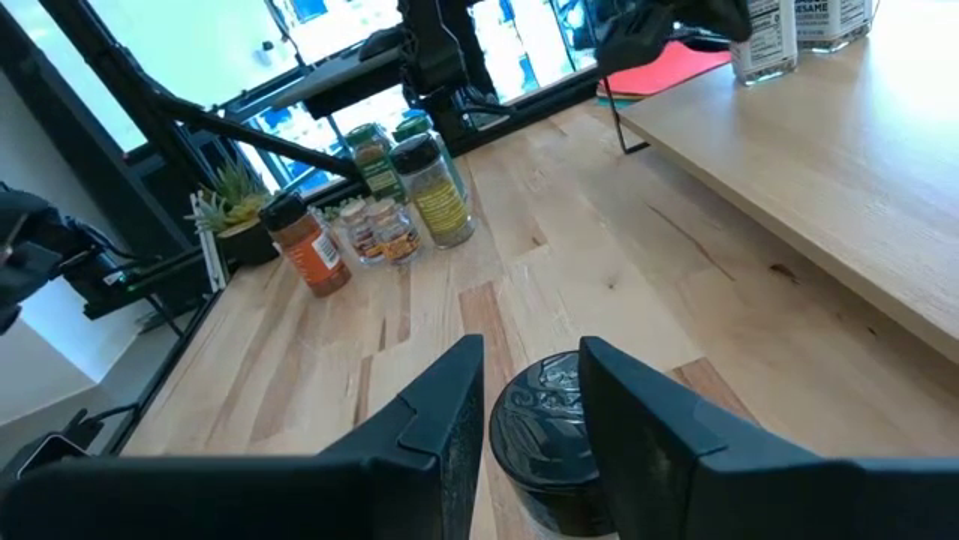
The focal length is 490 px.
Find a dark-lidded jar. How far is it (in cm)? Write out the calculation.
Pixel: (304, 242)
Opposite edges: (273, 201), (340, 288)
Apparent size = sqrt((340 - 273)^2 + (288 - 201)^2) = 110 px
Real size: about 10.7 cm
Distance = focal length * real size / apparent size = 490 * 10.7 / 110 = 47.7 cm
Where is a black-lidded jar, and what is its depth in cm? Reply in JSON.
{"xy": [537, 422], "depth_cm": 12.6}
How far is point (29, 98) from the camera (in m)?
2.296
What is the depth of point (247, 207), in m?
0.631
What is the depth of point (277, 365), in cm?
42.5
